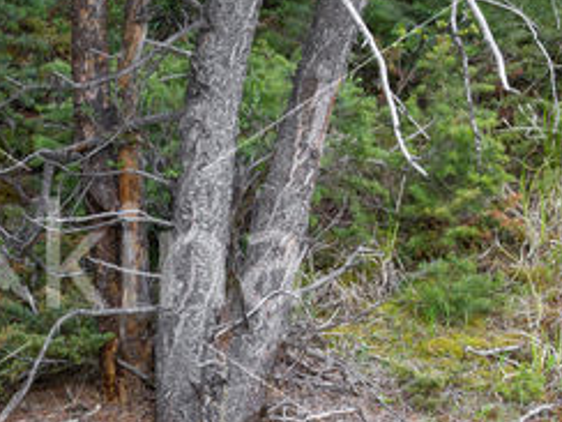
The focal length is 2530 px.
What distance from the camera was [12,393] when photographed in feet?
42.4

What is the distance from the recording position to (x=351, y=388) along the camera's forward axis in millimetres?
12692

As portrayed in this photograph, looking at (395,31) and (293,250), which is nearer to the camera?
(293,250)

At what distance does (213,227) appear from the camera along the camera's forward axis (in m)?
11.8

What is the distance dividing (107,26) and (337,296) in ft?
6.71

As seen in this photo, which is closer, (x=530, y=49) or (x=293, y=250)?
(x=293, y=250)

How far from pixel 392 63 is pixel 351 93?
3464 millimetres

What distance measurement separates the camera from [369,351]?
526 inches

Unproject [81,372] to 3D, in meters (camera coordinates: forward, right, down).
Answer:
(13.06, -1.03, 0.84)

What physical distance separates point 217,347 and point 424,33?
414cm

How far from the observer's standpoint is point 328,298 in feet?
47.4

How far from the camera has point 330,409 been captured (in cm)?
1232

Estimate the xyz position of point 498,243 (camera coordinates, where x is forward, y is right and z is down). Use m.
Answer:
(14.47, 1.23, 0.18)

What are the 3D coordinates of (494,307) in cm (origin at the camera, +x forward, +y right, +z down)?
(1391, 116, 53)

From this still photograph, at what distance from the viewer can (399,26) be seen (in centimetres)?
1466

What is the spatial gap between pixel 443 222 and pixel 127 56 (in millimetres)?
2995

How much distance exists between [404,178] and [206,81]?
11.0ft

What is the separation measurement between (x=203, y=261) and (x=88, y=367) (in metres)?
1.49

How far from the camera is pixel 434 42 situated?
15.5 metres

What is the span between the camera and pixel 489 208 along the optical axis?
14295 millimetres
